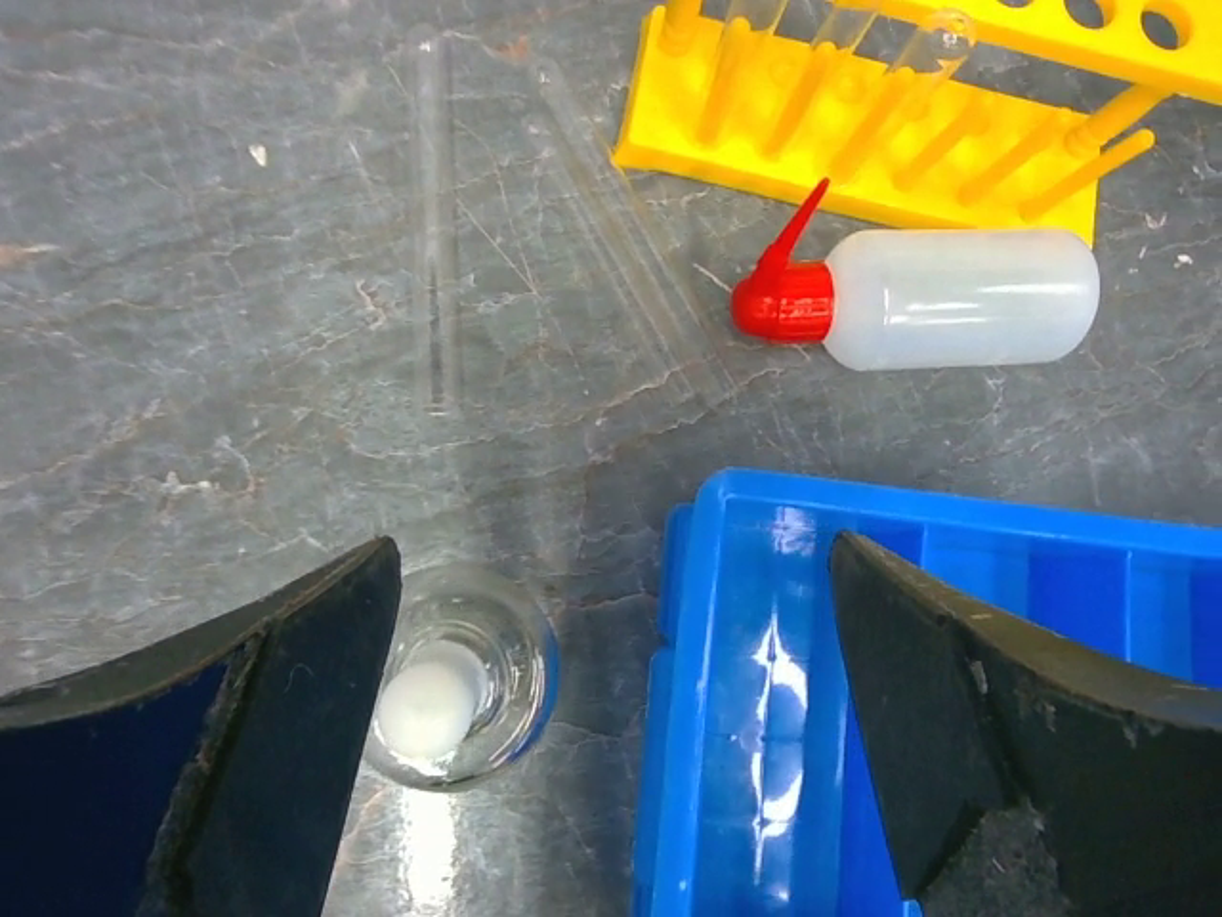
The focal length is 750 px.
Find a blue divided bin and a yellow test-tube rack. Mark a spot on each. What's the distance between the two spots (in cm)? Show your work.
Blue divided bin: at (757, 816), depth ≈ 31.0 cm
Yellow test-tube rack: at (881, 138), depth ≈ 31.4 cm
Offset across the image ≈ 29.0 cm
Depth offset = 31.4 - 31.0 = 0.4 cm
Total distance = sqrt(offset across the image^2 + depth offset^2) = sqrt(29.0^2 + 0.4^2) = 29.0 cm
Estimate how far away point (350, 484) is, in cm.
31.4
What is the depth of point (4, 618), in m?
0.29
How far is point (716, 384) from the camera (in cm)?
33.9
